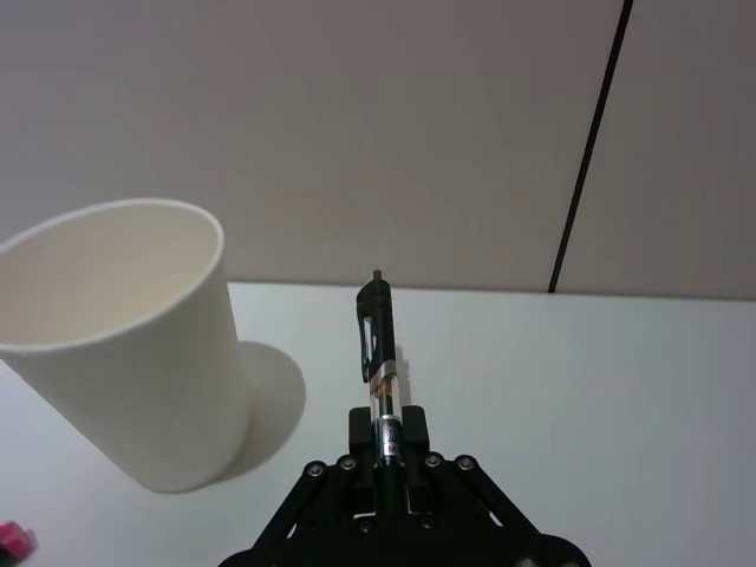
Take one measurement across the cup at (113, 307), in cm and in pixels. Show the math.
Real span ≈ 12.5 cm
Edges: (97, 204), (141, 482)
Span in pixels = sqrt((141 - 97)^2 + (482 - 204)^2) = 281 px
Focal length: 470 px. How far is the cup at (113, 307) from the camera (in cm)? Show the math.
Distance = focal length * real span / span in pixels = 470 * 12.5 / 281 = 20.9 cm
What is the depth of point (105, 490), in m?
0.227
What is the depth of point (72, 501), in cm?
22.4
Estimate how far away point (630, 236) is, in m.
0.280
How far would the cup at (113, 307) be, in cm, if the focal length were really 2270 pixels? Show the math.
Distance = focal length * real span / span in pixels = 2270 * 12.5 / 281 = 101.0 cm
